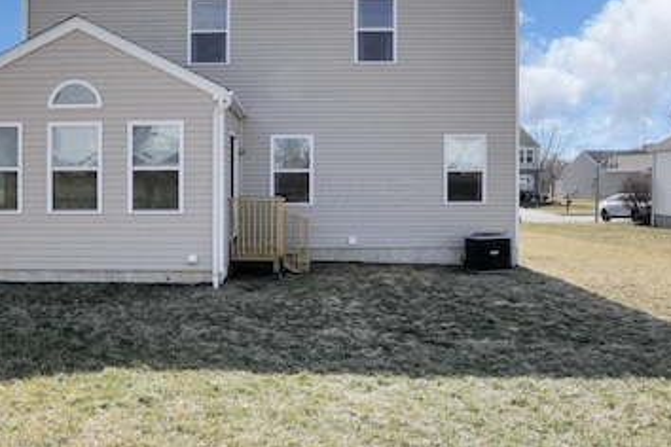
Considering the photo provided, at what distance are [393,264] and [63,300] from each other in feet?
20.6

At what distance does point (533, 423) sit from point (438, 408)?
0.68 metres

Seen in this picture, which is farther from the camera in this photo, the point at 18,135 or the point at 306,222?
the point at 306,222

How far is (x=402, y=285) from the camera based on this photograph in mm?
9138

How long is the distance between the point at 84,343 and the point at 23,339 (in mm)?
722

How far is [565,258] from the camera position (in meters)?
13.0

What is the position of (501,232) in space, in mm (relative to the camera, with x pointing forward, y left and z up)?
(11273, -3353, -142)

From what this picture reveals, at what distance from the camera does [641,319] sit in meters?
7.40

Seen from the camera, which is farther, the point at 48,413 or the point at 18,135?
the point at 18,135

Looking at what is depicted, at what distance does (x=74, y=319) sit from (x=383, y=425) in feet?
14.5

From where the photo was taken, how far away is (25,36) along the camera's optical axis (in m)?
10.4

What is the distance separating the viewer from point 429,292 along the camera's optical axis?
341 inches

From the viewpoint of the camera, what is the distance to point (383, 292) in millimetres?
8541

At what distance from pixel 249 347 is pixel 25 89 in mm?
5835

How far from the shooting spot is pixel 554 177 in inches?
2131

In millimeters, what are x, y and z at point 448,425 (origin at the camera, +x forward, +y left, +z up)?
(4064, -800, -1462)

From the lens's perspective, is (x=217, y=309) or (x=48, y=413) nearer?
(x=48, y=413)

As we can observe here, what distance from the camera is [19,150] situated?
815 cm

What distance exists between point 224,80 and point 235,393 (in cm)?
777

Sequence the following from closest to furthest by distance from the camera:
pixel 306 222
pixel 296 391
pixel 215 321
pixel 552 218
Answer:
pixel 296 391
pixel 215 321
pixel 306 222
pixel 552 218

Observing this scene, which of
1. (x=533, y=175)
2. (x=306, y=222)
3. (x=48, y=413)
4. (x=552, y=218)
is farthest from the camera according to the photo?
(x=533, y=175)

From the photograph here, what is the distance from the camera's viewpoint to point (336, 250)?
1104 cm

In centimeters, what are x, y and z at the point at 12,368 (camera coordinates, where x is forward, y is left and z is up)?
(487, 309, -138)
